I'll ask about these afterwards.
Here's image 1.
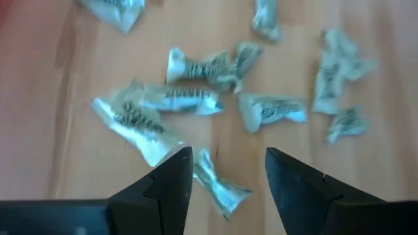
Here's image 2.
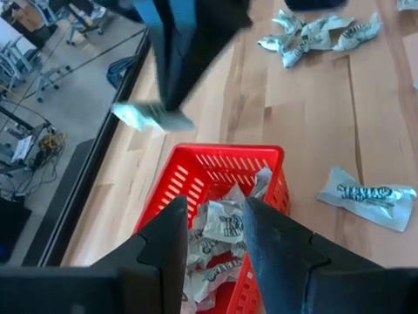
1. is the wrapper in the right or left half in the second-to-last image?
Right
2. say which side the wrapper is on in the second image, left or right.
Left
